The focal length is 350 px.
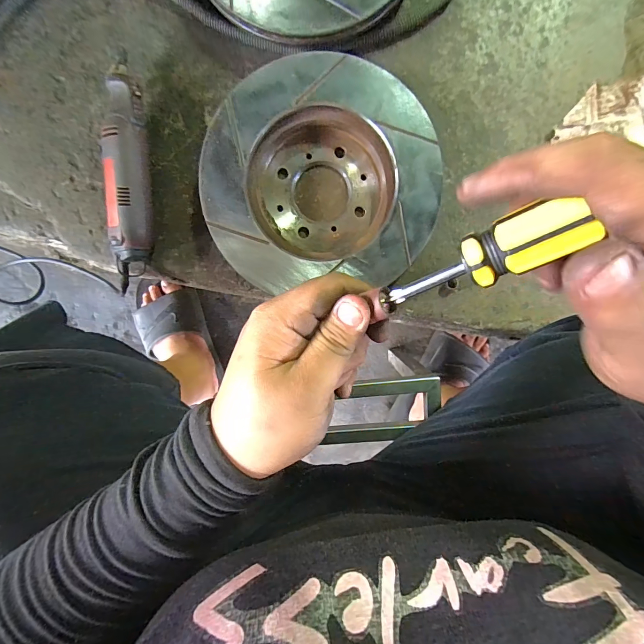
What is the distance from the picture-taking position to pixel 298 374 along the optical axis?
0.488 feet

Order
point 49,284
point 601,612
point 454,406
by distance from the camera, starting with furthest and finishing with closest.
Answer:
1. point 49,284
2. point 454,406
3. point 601,612

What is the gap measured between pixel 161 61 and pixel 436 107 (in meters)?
0.315

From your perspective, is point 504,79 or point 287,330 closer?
point 287,330

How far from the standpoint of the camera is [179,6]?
15.08 inches

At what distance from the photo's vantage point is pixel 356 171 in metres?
0.402

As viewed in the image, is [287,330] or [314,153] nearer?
[287,330]

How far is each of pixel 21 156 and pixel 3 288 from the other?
0.339m

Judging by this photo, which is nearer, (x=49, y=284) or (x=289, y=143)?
(x=289, y=143)

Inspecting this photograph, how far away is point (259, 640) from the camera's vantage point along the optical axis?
0.133 metres

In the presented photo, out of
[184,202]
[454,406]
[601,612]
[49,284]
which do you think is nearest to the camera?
[601,612]

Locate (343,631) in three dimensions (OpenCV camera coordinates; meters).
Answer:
(0.009, 0.125, 0.140)

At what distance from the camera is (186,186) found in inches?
16.10

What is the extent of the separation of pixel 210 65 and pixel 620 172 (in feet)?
1.441

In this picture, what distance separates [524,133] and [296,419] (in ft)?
1.441

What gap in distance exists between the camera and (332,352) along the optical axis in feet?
0.516

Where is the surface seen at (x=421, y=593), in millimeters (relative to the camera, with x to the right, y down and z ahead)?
(45, 122, 155)

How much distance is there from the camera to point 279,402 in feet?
0.482

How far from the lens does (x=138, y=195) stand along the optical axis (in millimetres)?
368

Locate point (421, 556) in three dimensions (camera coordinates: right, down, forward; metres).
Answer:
(0.049, 0.115, 0.169)

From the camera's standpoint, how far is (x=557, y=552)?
168mm

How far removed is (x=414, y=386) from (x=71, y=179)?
489mm

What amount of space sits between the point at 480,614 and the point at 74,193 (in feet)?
1.711
